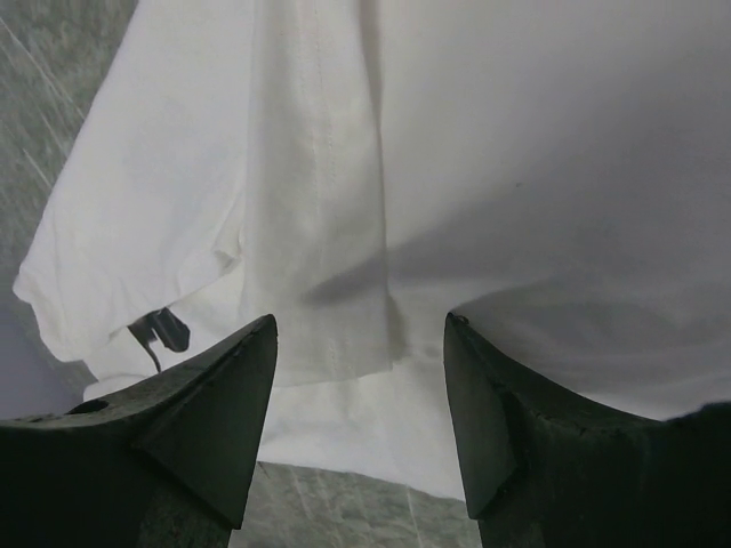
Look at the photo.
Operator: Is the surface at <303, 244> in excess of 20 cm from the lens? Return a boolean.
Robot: False
